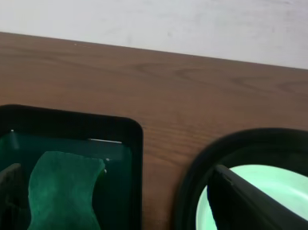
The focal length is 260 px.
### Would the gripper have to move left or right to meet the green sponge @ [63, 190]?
left

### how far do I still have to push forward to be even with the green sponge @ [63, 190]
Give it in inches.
4.0 inches

